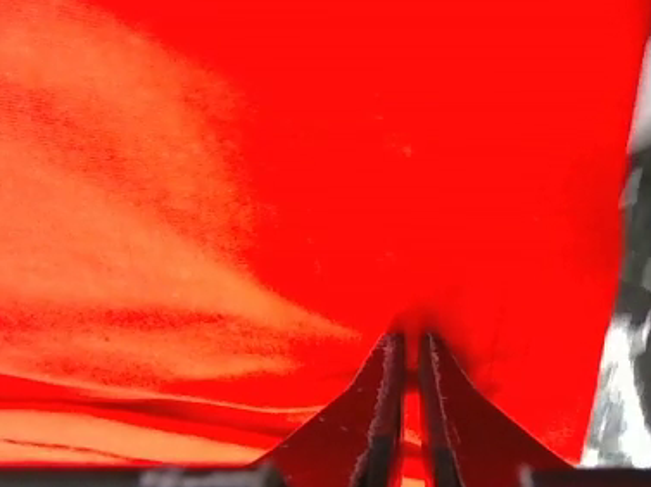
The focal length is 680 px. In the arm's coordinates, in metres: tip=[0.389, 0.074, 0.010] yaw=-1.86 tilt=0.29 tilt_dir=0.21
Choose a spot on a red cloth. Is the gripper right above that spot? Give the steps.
Red cloth: at (213, 111)
Where the gripper would land: (409, 352)
Error right in the picture ≈ -0.032 m
Error up in the picture ≈ 0.057 m
Picture right, in the arm's axes = (cos(yaw), sin(yaw)) = (cos(-1.86), sin(-1.86)) = (-0.285, -0.958)
Picture up, in the arm's axes = (-sin(yaw), cos(yaw)) = (0.958, -0.285)
Move = error right × picture right + error up × picture up = -0.032 × (-0.285, -0.958) + 0.057 × (0.958, -0.285) = (0.064, 0.014) m
Goal = tip + move = (0.389, 0.074) + (0.064, 0.014) = (0.453, 0.088) m
Length of the move = √(0.064² + 0.014²) = 0.066 m
Lined up (within 0.02 m)? 0.066 ≥ 0.02, so no
